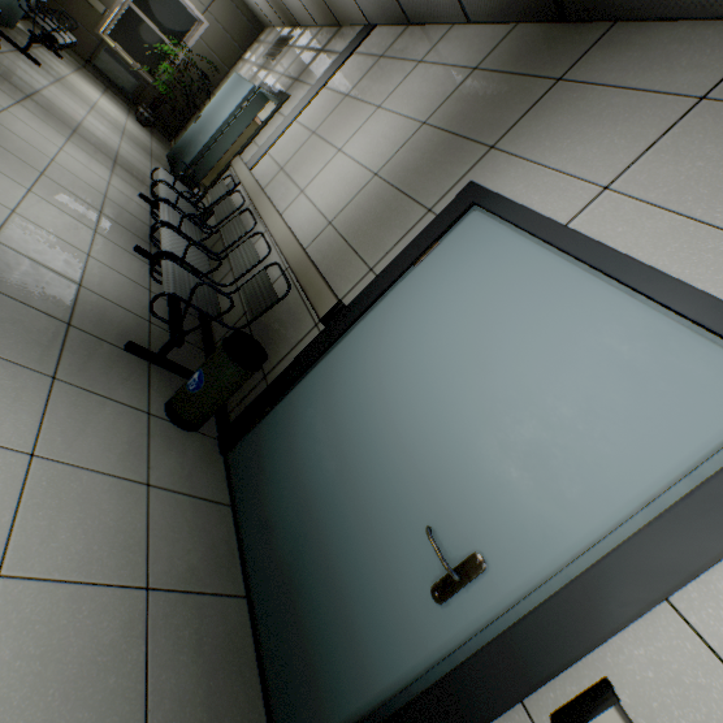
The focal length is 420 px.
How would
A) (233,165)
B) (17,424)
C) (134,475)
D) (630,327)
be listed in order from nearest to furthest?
(630,327), (17,424), (134,475), (233,165)

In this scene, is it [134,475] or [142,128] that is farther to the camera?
[142,128]

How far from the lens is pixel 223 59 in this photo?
890cm

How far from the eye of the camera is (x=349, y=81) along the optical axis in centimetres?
422

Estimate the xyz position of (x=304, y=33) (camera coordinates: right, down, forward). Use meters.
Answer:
(-0.90, -5.24, 6.38)

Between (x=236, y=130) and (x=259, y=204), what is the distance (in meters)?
3.60

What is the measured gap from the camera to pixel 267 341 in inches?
115

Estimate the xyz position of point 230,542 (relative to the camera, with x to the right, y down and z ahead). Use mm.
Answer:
(-666, 918, 2162)

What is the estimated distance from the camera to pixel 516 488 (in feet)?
4.76

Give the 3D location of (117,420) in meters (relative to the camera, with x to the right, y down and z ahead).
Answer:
(-1.26, 0.30, 2.16)

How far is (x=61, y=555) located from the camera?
1.51 m

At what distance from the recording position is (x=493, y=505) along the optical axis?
58.1 inches

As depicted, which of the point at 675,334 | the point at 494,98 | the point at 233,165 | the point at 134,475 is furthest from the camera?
the point at 233,165

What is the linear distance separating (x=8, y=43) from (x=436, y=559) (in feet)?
26.9

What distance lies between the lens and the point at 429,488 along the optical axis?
65.0 inches

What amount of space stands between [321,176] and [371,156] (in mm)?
585

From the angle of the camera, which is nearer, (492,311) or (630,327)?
(630,327)

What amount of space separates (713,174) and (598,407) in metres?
0.98

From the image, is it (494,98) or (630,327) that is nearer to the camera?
(630,327)

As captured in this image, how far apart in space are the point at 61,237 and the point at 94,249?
0.25 m

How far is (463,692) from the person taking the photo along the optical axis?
1285 millimetres

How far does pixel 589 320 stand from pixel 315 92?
4489mm

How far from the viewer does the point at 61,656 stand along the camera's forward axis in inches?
51.8
